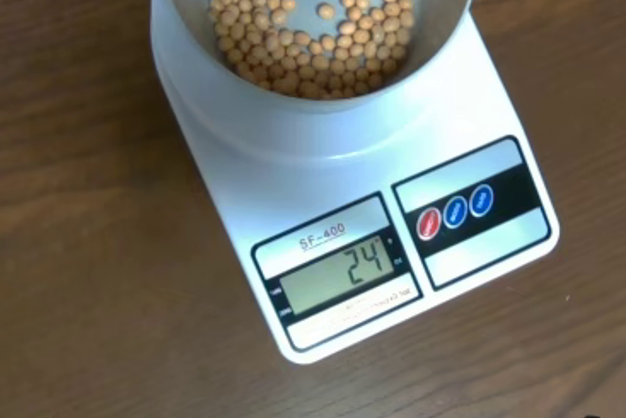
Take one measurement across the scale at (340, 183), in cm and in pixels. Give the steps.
Physical size ≈ 15.2 cm
Edges: (200, 172), (499, 78)
Size in the image = sqrt((499 - 200)^2 + (172 - 78)^2) = 313 px
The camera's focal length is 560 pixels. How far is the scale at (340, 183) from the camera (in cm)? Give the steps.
Distance = focal length * physical size / size in the image = 560 * 15.2 / 313 = 27.2 cm
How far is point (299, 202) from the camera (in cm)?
25.8
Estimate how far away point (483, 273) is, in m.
0.271
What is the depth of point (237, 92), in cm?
21.4
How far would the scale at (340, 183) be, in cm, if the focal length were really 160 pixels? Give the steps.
Distance = focal length * physical size / size in the image = 160 * 15.2 / 313 = 7.8 cm
